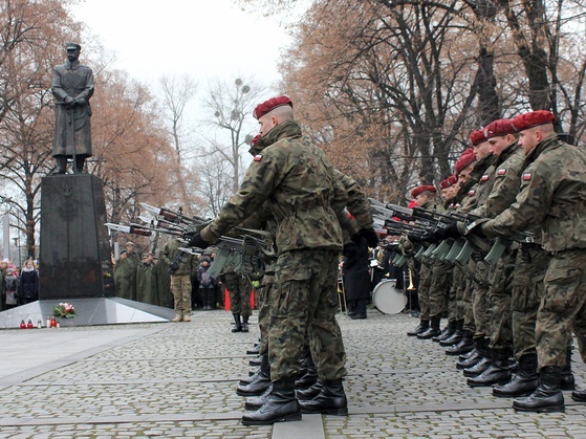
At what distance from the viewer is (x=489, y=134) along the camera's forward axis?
7.26 m

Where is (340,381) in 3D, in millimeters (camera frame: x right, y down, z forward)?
(339, 1168, 5804)

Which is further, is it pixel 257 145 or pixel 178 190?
pixel 178 190

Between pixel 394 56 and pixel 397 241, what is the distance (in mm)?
14939

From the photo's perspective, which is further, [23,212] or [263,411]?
[23,212]

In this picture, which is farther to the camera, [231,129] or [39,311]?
[231,129]

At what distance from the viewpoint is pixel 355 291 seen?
16.7 metres

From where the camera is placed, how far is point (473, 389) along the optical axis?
22.0 feet

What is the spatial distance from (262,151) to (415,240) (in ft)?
9.75

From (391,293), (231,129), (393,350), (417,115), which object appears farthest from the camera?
(231,129)

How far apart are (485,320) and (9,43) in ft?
91.7

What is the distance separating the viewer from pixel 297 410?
550 cm

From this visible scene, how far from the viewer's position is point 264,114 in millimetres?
6106

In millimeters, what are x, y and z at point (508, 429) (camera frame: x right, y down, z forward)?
(1352, 1313, 5054)

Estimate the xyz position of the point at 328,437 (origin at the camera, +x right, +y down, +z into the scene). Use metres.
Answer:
(0.22, 1.34, 4.95)

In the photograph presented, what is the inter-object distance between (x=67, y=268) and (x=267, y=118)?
12915mm

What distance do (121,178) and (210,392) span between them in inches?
1443

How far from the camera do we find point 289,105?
241 inches

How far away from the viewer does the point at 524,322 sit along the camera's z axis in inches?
248

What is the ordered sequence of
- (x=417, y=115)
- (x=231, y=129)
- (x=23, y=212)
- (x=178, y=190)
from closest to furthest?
(x=417, y=115) → (x=23, y=212) → (x=178, y=190) → (x=231, y=129)

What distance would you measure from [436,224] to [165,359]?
12.9 ft

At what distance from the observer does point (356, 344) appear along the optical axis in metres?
10.8

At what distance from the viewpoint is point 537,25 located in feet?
55.9
